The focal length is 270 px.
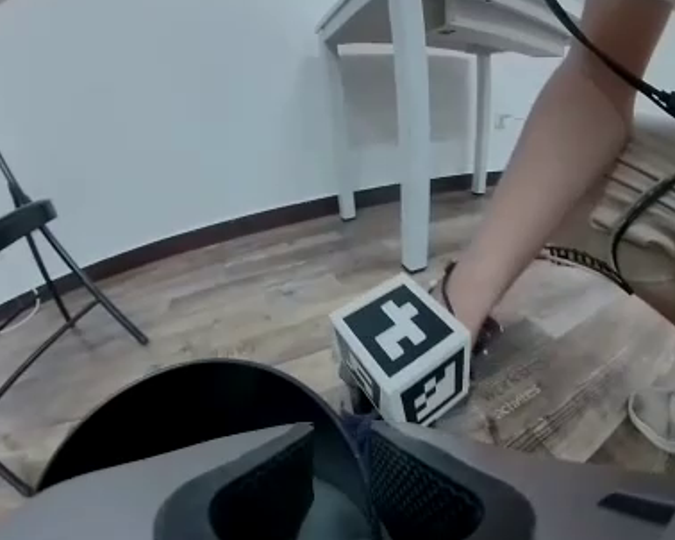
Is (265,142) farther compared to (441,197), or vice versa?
(441,197)

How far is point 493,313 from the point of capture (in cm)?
54.2

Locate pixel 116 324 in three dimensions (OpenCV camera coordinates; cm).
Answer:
(-69.1, 15.8, 70.2)

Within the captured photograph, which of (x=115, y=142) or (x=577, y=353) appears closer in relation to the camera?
(x=577, y=353)

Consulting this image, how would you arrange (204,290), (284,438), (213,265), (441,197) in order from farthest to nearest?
(441,197), (213,265), (204,290), (284,438)

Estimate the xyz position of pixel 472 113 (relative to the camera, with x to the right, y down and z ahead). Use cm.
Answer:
(69.1, -82.5, 122.6)

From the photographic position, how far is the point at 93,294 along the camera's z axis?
1.768ft

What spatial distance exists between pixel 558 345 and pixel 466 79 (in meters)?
1.335

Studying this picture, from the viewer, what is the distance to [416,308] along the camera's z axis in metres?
0.168

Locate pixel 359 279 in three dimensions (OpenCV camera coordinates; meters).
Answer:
(0.061, 0.027, 0.735)

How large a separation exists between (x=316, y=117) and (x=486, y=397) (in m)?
1.141

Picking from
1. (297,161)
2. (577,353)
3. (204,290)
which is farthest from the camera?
(297,161)

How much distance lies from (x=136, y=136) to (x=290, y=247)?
767 mm

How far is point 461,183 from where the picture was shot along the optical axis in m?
1.354

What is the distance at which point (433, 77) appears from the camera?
110.3cm

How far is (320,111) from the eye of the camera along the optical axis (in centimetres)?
105.9

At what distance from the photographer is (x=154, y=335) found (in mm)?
634

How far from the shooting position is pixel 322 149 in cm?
113.2

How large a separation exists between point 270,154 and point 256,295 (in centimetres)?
65.7

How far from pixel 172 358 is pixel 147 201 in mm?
783

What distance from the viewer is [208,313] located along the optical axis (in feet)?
2.264

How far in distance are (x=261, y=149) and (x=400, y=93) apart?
0.692 m
